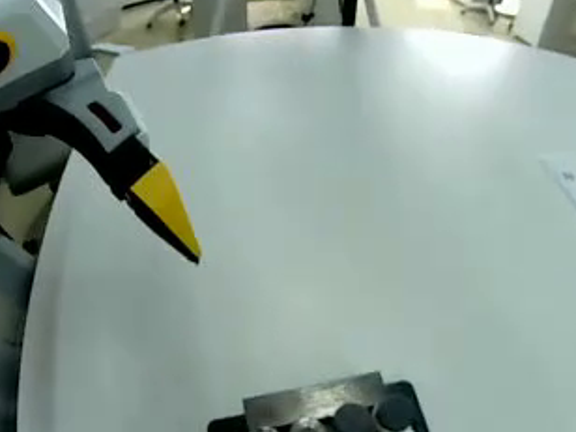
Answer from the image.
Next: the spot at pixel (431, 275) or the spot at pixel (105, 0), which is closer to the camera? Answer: the spot at pixel (431, 275)
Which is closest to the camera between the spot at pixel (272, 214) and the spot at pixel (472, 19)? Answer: the spot at pixel (272, 214)
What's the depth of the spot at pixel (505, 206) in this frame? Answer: roughly 36.8 cm
